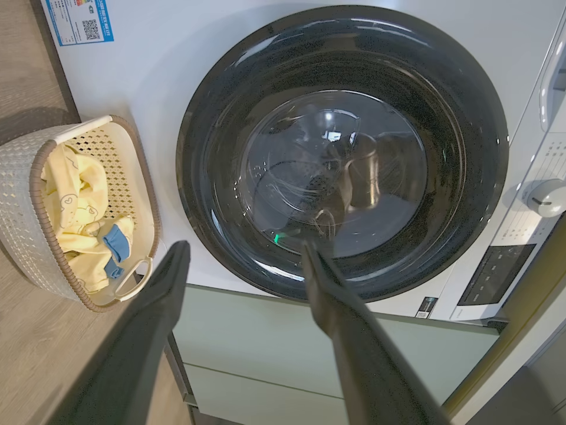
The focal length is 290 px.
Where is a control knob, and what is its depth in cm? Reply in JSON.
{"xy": [552, 197], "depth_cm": 39.3}
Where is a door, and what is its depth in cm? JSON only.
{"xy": [342, 153], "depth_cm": 46.7}
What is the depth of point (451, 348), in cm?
61.0
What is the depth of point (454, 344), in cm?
60.1
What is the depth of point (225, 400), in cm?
107.7
